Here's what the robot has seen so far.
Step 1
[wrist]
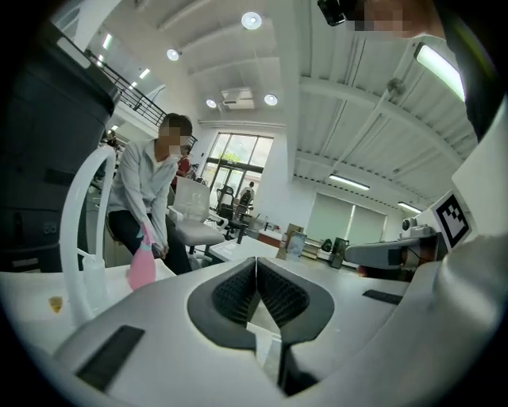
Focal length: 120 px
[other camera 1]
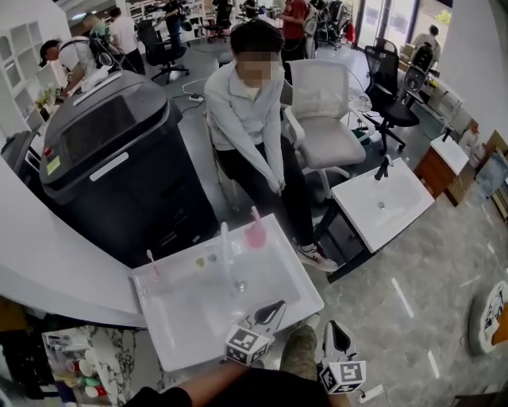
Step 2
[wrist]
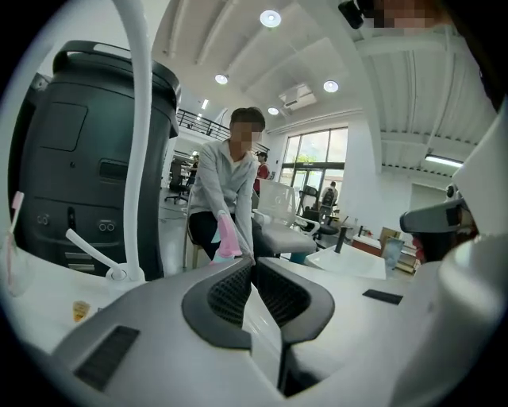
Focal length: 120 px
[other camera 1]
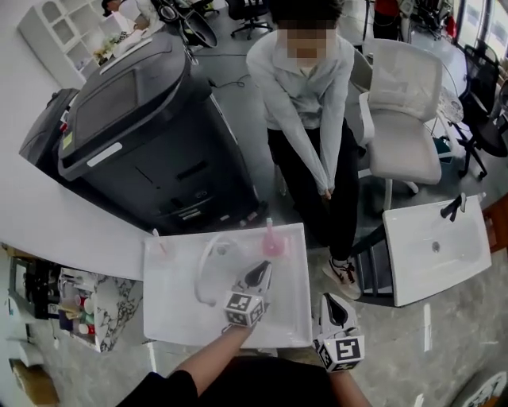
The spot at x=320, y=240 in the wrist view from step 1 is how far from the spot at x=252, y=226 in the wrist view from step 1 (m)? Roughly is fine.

2.7

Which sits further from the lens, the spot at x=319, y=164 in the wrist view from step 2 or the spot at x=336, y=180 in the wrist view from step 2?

spot at x=319, y=164 in the wrist view from step 2

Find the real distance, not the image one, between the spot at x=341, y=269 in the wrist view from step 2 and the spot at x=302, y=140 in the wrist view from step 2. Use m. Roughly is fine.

6.7

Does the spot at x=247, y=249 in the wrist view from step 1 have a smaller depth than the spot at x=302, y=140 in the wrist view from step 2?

yes

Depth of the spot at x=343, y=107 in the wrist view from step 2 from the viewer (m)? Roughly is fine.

3.3

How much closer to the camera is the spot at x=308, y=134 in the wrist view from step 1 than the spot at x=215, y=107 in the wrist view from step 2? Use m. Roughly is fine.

2.5

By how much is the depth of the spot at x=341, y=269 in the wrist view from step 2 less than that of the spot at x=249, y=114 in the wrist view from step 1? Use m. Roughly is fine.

4.6

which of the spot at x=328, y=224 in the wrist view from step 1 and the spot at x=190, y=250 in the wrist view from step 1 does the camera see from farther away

spot at x=328, y=224 in the wrist view from step 1

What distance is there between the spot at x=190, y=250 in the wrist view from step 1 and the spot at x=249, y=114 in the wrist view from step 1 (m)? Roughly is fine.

6.3

